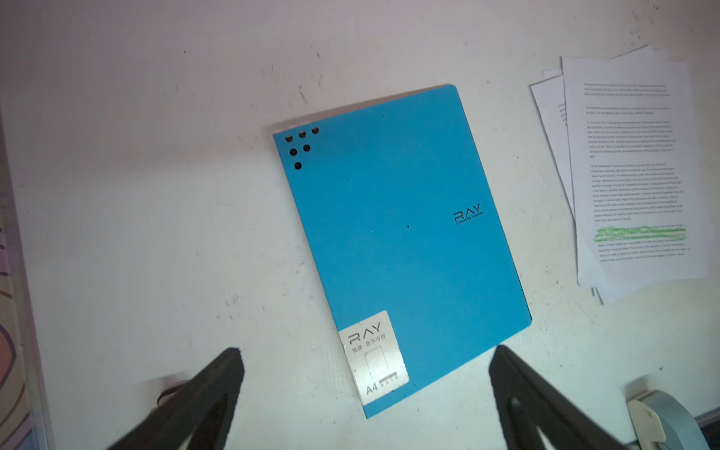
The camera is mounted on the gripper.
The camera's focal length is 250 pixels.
Taking depth into account, the spot at 324,390 and the spot at 501,417 are 25.5 centimeters apart.
In camera coordinates, the spot at 348,339 has a depth of 27.9 centimeters.
Between the spot at 324,390 and the spot at 501,417, the one that lies farther from the camera is the spot at 324,390.
The estimated distance from the spot at 348,339 to the spot at 431,238 is 14.6 centimeters.
The depth of the spot at 431,238 is 30.8 centimeters.
